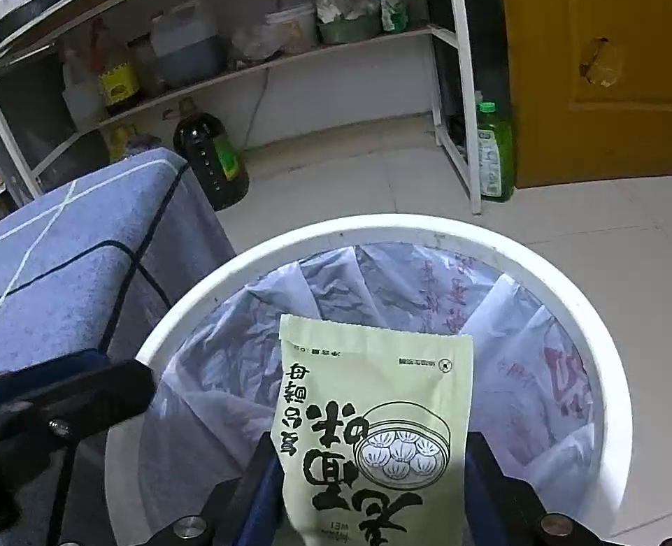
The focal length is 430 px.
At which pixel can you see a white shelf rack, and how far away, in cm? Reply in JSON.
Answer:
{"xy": [456, 42], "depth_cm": 72.6}

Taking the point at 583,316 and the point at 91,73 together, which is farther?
the point at 91,73

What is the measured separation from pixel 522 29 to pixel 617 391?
2.848 feet

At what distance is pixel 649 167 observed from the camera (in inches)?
35.77

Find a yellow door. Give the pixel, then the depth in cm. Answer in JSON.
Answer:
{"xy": [628, 21], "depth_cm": 68.7}

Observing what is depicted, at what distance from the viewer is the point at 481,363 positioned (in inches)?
9.21

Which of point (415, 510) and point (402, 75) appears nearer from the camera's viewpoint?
point (415, 510)

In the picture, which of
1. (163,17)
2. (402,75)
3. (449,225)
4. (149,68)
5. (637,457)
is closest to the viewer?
(449,225)

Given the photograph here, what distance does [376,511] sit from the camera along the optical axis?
95 millimetres

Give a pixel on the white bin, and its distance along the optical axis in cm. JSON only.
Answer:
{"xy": [610, 356], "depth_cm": 15.1}

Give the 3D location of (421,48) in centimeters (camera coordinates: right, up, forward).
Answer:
(22.5, 64.7, 109.3)

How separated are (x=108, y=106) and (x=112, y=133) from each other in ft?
0.395

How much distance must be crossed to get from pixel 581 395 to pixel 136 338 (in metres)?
0.267

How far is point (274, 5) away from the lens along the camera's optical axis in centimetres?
102.1

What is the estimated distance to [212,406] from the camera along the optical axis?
9.53 inches

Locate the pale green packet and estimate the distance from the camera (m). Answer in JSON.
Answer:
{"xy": [375, 460], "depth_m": 0.102}

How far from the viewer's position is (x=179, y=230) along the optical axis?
0.382m

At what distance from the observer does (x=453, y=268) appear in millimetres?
239

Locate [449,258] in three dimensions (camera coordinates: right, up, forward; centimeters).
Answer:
(6.5, 0.9, 24.1)

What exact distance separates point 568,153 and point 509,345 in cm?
89.7

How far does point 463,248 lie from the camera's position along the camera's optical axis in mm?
234
